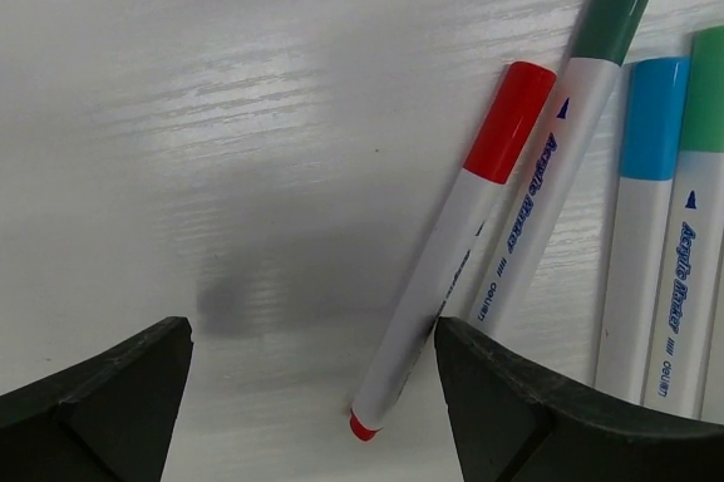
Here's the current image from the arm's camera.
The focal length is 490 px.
**Please estimate how far the green cap near (705, 132) lies ahead of the gripper tips along its pointing axis. Report lengths in centimeters.**
2.6 cm.

**What's the sideways correction so the jaws line up with the blue cap near (658, 92) (centimeters)?**
9.0 cm to the right.

**Compute the lateral displacement of the green cap near (705, 132) from the center of the fingertips. Report lengths in centimeters.**
10.4 cm to the right.

**How far must the jaws travel forward to reach the level of the blue cap near (658, 92) (centimeters)?**
3.2 cm.

